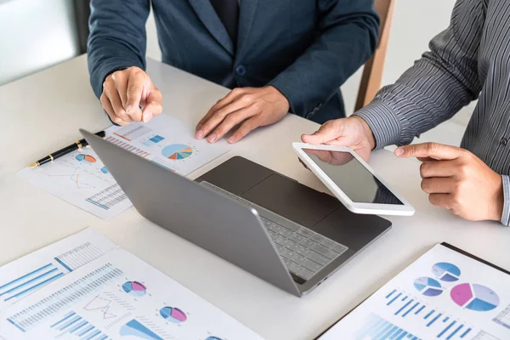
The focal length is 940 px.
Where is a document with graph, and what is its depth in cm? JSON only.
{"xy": [135, 138], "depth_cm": 142.8}
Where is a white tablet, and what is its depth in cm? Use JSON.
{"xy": [352, 180], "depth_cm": 122.3}
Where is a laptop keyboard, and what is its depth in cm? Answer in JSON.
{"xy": [296, 244], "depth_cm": 116.6}
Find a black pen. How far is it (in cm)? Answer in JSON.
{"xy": [65, 150], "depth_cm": 137.8}
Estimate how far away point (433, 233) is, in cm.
121.8
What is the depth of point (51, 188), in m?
1.299
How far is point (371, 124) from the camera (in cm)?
140.6
